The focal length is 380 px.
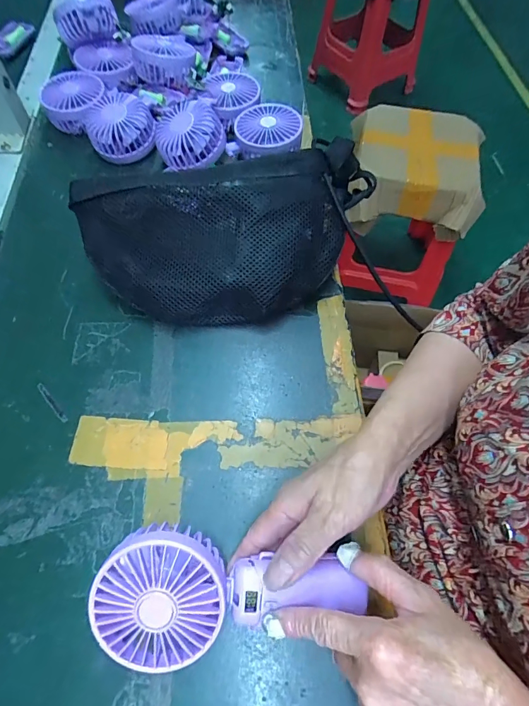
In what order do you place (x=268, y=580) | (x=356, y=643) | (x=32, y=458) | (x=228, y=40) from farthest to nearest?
1. (x=228, y=40)
2. (x=32, y=458)
3. (x=268, y=580)
4. (x=356, y=643)

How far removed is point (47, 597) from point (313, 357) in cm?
30.1

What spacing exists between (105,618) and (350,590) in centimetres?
16.1

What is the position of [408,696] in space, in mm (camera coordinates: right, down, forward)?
(73, 176, 197)

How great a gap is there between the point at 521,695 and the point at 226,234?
0.381 m

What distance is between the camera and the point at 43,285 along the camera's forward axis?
0.437 meters

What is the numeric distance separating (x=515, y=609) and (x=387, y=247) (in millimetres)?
1502

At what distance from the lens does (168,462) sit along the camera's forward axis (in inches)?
13.50

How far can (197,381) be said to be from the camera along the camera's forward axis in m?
0.379

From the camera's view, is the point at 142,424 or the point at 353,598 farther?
the point at 142,424

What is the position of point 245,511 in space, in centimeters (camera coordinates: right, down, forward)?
(-1.6, 13.3, 32.3)

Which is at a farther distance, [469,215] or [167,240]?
[469,215]

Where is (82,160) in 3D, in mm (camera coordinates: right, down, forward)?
(-254, -269, 537)

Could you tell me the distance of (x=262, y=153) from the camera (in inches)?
19.02

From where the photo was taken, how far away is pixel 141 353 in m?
0.393

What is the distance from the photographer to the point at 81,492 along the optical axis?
332 millimetres

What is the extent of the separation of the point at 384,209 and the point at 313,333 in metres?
0.691

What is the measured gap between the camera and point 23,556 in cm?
30.9

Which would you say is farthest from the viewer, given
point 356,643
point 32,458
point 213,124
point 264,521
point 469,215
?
point 469,215

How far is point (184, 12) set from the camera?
0.651 m

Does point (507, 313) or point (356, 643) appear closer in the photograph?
point (356, 643)

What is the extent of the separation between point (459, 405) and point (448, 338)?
0.063 meters

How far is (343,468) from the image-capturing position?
0.256 meters
